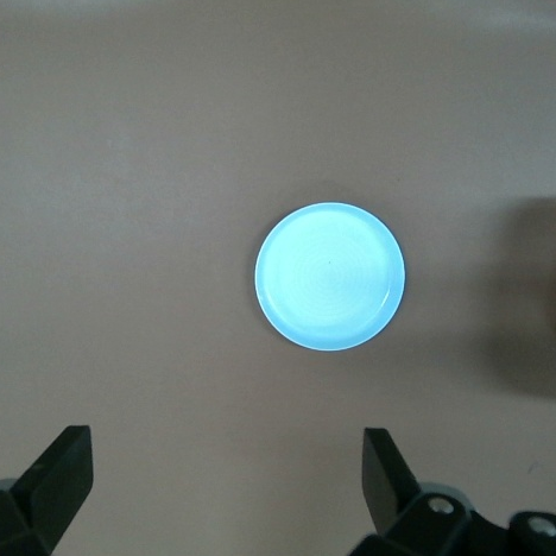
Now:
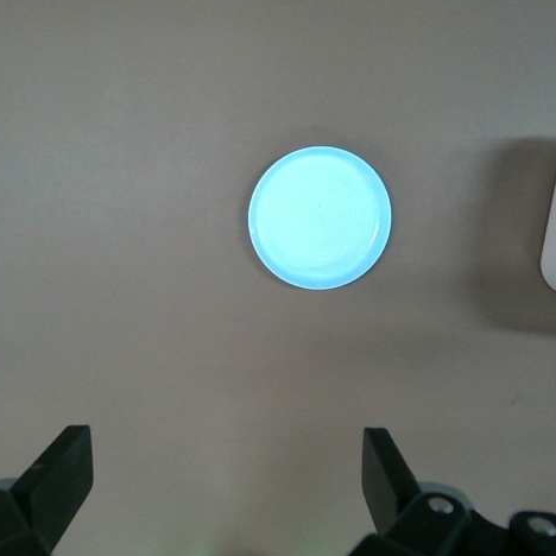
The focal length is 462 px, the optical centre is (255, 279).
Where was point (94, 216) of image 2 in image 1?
[93, 267]
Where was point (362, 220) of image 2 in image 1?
[374, 278]
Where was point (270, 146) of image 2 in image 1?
[279, 199]
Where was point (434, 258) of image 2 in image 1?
[448, 319]
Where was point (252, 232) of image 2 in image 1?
[258, 288]
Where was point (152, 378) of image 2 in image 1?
[149, 437]
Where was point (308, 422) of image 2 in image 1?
[312, 487]
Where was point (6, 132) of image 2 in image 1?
[4, 178]
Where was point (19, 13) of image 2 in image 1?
[23, 58]
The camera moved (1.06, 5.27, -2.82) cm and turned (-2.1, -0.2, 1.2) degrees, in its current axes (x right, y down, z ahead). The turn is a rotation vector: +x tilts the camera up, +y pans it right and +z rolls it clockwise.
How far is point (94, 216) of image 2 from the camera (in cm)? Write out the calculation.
Match in image 1: (93, 267)
Lens distortion: small
With the camera's turn undone = (93, 267) rotated by (2.1, 0.2, -1.2) degrees = (94, 253)
Shift in y = 253 - 216 = 37 px
Pixels from centre = 253 - 279 = -26 px
Depth = (focal length * move down - pixels from centre * move ahead) / shift = (462 * 5.27 - (-26) * (-2.82)) / 37 = (2434.74 - 73.32) / 37 = 2361.42 / 37 = 63.8 cm
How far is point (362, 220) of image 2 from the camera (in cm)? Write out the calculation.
Match in image 1: (374, 278)
Lens distortion: small
With the camera's turn undone = (374, 278) rotated by (2.1, 0.2, -1.2) degrees = (376, 259)
Shift in y = 259 - 220 = 39 px
Pixels from centre = 259 - 279 = -20 px
Depth = (focal length * move down - pixels from centre * move ahead) / shift = (462 * 5.27 - (-20) * (-2.82)) / 39 = (2434.74 - 56.4) / 39 = 2378.34 / 39 = 61.0 cm
